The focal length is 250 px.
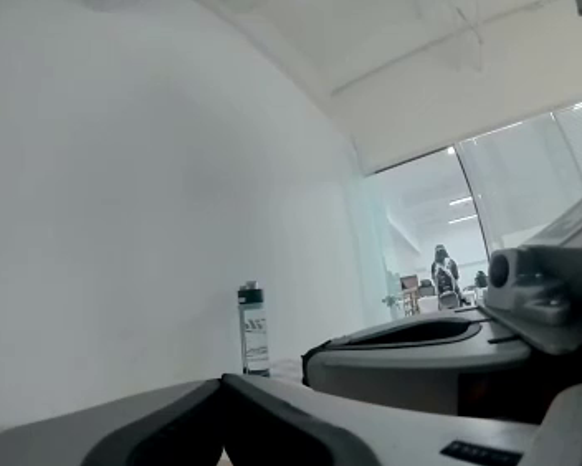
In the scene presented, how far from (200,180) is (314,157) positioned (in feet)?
3.27

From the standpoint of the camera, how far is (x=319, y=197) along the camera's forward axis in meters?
1.42

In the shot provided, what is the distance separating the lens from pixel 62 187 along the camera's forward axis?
356mm

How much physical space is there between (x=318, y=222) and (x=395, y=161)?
182.3 cm

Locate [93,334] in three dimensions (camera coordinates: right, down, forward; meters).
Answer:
(-0.359, 0.191, 0.344)

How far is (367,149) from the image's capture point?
107.32 inches

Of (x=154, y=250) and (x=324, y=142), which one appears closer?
(x=154, y=250)

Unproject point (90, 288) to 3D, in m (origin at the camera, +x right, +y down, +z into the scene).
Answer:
(-0.374, 0.103, 0.363)

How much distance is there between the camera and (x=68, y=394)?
270 millimetres

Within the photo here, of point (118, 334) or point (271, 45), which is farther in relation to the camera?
point (271, 45)

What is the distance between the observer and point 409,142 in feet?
8.43

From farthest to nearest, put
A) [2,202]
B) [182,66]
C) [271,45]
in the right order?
[271,45]
[182,66]
[2,202]

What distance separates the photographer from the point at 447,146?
2.42m

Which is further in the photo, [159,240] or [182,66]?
[182,66]

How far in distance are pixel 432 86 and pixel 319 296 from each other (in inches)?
100.47

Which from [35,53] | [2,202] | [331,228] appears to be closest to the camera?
[2,202]

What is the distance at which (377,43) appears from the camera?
2253 mm

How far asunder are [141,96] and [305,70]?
210.1 centimetres

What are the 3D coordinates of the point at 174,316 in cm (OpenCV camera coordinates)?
(-26.1, 19.3, 50.5)

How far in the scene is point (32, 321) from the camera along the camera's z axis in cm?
25.8

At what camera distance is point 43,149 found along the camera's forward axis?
1.096ft

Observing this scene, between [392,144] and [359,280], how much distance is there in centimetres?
171.2

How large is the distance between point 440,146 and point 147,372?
2.99 meters
